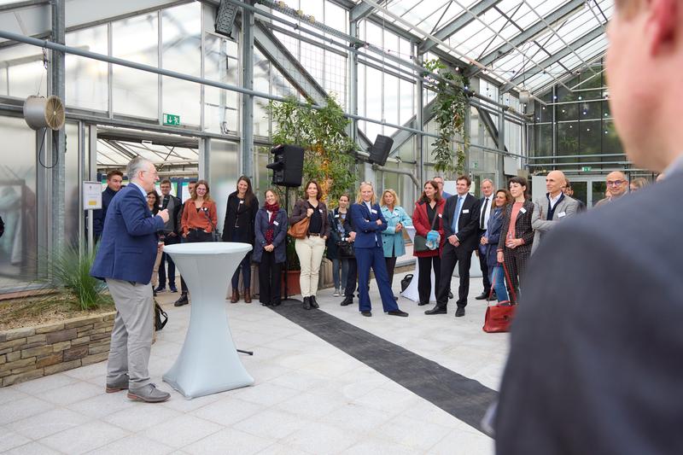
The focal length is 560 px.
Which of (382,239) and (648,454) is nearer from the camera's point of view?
(648,454)

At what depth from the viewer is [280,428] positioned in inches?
128

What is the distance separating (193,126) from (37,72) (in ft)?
7.98

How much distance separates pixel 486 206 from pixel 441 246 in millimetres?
956

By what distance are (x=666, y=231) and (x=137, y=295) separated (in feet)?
11.9

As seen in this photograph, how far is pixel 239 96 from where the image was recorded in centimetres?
902

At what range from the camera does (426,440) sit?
306 centimetres

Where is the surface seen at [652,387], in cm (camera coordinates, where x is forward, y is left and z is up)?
(33, -18, -9)

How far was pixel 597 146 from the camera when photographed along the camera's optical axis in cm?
2102

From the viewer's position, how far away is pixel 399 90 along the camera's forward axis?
13281 mm

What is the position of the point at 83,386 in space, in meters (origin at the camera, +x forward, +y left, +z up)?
(4.03, 1.86, -1.14)

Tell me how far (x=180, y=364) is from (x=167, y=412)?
54cm

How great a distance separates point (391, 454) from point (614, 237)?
2.81 meters

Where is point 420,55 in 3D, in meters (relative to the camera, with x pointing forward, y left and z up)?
(13.84, -1.95, 4.26)

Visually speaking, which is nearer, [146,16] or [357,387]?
[357,387]

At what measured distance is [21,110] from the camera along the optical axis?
6.20 metres

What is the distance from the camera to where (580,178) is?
2131 centimetres

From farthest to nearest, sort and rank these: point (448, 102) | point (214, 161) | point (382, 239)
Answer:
point (448, 102) → point (214, 161) → point (382, 239)

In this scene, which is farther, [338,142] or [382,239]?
[338,142]

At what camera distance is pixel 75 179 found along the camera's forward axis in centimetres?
679

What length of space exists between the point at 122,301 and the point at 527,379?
3631mm

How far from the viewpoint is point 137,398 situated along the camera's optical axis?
3.71 metres

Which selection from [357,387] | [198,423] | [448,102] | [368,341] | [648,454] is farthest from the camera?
[448,102]
